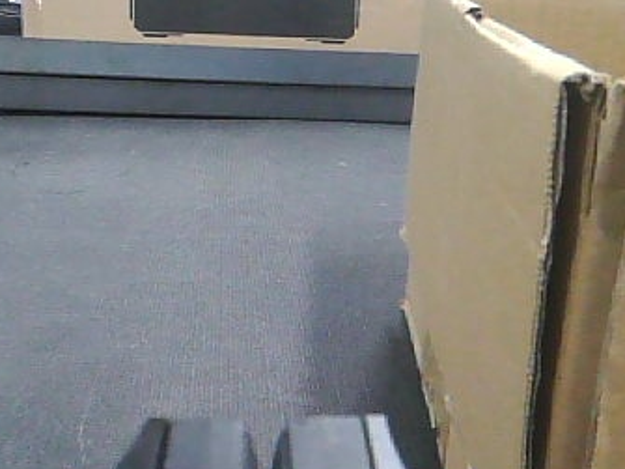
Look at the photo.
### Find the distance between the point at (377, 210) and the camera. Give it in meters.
The point at (377, 210) has a depth from the camera of 0.727m.

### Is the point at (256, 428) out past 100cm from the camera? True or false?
False

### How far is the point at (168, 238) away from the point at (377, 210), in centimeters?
Between the point at (168, 238) and the point at (377, 210), the distance is 17.4cm.

